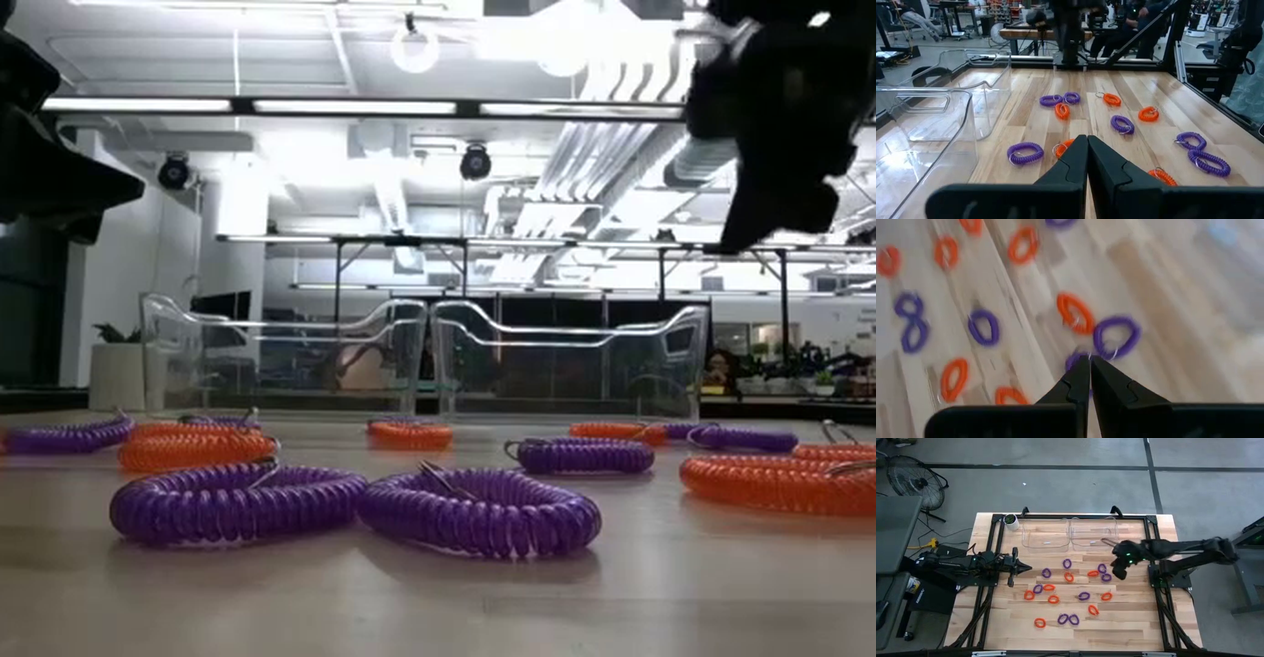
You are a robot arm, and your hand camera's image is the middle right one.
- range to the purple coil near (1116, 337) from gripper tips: 12.7 centimetres
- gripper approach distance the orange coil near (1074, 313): 14.3 centimetres
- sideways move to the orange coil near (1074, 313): Left by 0.8 centimetres
